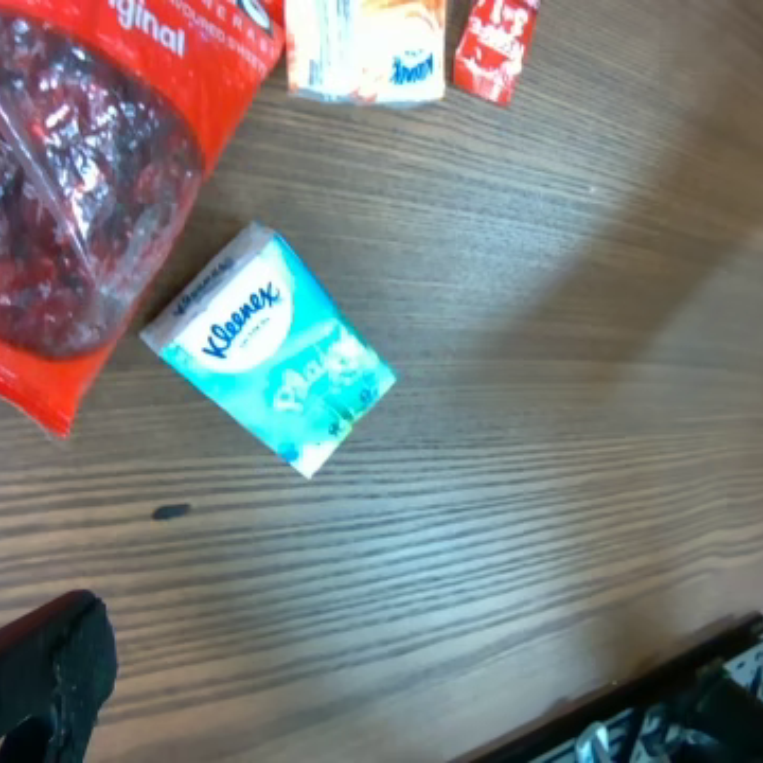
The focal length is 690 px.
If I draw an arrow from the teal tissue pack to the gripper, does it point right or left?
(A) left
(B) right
(B)
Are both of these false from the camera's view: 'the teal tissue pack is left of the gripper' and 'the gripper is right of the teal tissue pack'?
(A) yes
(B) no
(B)
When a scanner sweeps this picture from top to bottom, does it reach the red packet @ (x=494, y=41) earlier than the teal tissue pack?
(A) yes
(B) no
(A)
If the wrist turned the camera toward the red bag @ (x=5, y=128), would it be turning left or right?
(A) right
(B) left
(B)
